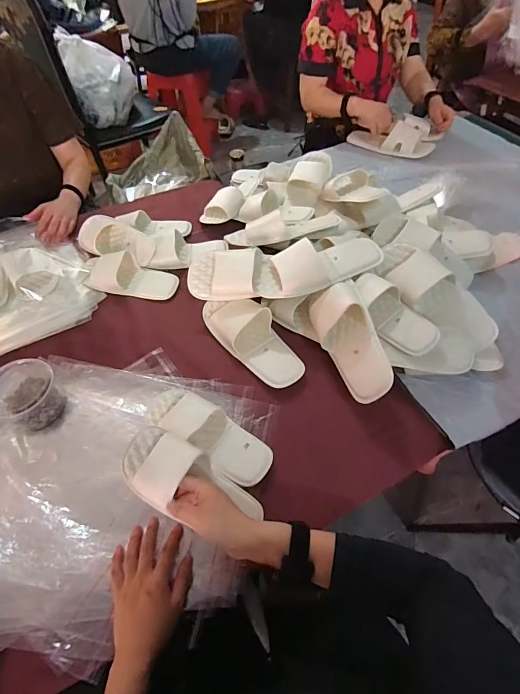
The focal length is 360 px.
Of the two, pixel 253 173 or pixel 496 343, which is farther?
pixel 253 173

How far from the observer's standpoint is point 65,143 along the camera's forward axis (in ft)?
3.371

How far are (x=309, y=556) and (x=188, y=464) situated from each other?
0.197 m

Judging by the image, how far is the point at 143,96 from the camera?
2.185 meters

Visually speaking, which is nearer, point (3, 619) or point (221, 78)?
point (3, 619)

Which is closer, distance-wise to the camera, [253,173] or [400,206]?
[400,206]

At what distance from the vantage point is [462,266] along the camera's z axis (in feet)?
2.461

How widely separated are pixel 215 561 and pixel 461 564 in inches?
32.96

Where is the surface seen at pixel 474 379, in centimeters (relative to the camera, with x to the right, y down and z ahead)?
(39.4, 6.0, 65.9)

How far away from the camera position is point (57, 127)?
3.303ft

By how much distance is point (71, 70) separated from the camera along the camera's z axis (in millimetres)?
1503

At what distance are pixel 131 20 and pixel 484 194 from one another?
1817 mm

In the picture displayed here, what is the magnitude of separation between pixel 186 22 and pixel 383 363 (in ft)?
6.696

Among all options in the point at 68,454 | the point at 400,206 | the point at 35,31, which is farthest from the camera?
the point at 35,31

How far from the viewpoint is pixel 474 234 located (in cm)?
77.3

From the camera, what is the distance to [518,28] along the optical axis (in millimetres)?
1041

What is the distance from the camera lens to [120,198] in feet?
3.733

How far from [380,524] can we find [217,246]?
87.7 centimetres

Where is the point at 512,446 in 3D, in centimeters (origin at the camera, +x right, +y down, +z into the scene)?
(49.6, 19.4, 70.4)

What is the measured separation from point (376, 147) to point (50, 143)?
962 mm

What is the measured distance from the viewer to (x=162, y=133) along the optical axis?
127.4 cm

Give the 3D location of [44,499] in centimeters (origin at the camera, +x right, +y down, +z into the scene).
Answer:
(-33.1, 23.3, 55.0)

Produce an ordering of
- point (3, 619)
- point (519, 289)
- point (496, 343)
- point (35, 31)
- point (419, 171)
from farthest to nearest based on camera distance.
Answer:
point (35, 31), point (419, 171), point (519, 289), point (496, 343), point (3, 619)
